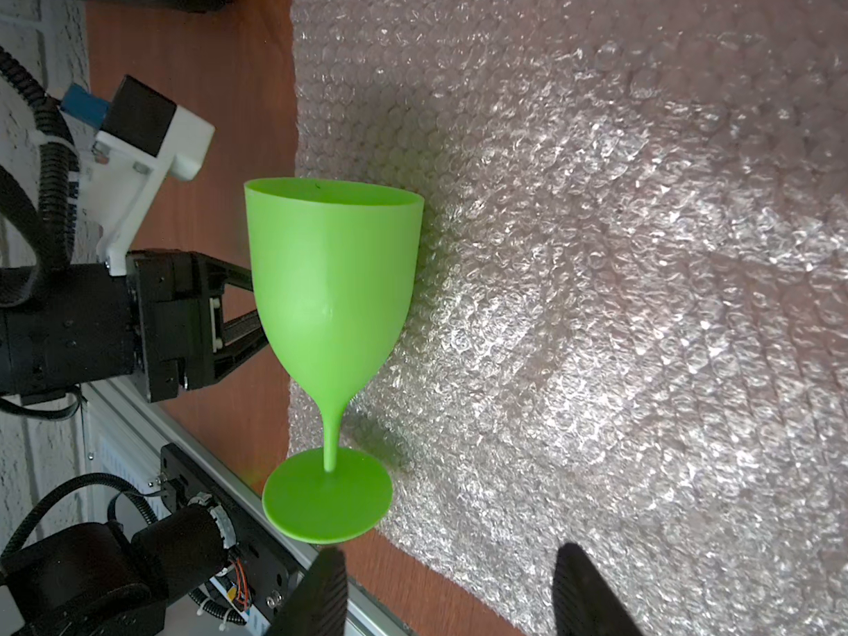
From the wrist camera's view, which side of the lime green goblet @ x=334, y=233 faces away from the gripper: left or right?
left
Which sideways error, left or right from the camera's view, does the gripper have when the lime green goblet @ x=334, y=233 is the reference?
right
